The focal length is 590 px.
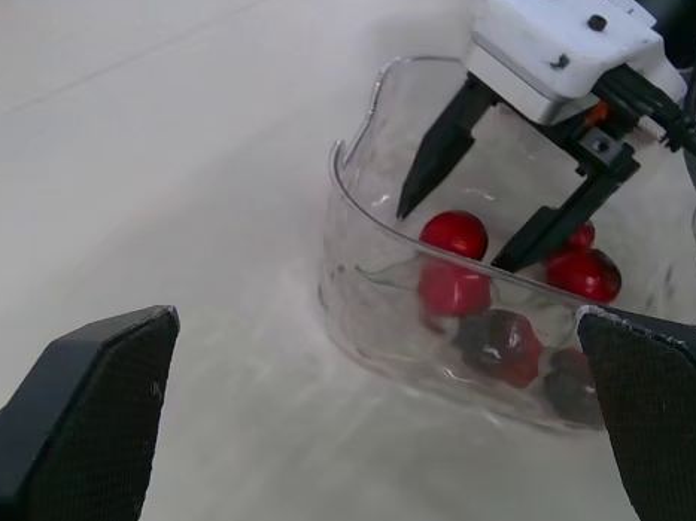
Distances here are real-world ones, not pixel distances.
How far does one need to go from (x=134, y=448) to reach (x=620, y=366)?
71mm

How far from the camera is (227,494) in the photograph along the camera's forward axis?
19.6cm

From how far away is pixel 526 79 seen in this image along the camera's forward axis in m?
0.184

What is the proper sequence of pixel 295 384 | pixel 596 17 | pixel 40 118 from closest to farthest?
1. pixel 596 17
2. pixel 295 384
3. pixel 40 118

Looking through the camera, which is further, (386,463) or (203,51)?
(203,51)

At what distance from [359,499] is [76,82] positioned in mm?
286

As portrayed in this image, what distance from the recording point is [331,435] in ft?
0.722

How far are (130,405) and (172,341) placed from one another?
0.064 feet

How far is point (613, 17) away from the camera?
0.185 m

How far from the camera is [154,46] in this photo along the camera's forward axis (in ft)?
1.252

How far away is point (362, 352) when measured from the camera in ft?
0.813

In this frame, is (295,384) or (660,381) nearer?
(660,381)

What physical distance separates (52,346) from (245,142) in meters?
0.264

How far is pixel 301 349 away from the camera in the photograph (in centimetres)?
24.4

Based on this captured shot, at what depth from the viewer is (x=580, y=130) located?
21.4 centimetres

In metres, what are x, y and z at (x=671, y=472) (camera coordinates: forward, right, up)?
(0.075, 0.042, -0.027)

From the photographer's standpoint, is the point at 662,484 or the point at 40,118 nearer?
the point at 662,484

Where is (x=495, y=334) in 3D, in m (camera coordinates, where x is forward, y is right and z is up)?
(0.228, 0.057, -0.028)

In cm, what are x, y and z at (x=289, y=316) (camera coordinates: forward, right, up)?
(25.3, -2.5, -2.4)

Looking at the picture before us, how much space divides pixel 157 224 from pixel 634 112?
202 millimetres

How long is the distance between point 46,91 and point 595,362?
338 millimetres

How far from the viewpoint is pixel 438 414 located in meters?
0.234

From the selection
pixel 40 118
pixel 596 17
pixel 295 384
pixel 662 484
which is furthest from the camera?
pixel 40 118
